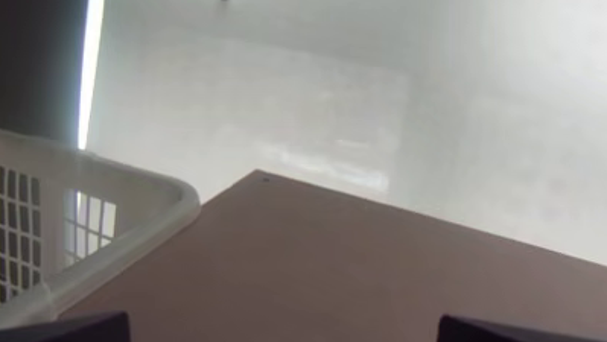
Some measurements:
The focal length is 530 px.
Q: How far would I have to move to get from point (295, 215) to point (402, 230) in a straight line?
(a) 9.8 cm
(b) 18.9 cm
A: (a) 9.8 cm
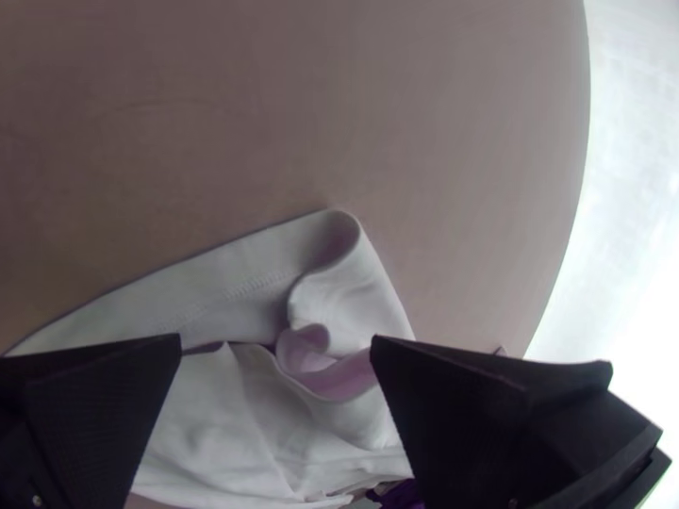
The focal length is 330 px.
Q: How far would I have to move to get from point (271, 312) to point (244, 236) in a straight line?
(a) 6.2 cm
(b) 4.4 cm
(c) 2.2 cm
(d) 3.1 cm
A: (b) 4.4 cm
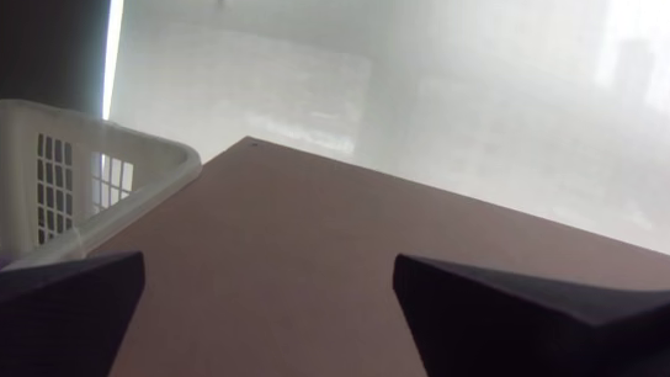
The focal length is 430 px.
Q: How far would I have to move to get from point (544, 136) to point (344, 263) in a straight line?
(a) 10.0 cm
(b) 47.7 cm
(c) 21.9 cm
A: (b) 47.7 cm
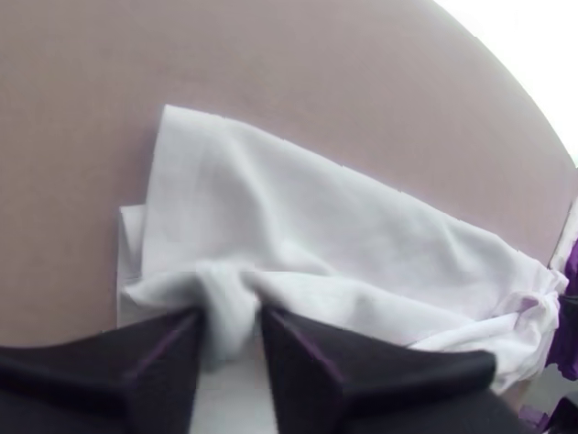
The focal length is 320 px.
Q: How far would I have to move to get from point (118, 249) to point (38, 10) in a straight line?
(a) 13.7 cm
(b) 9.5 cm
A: (a) 13.7 cm
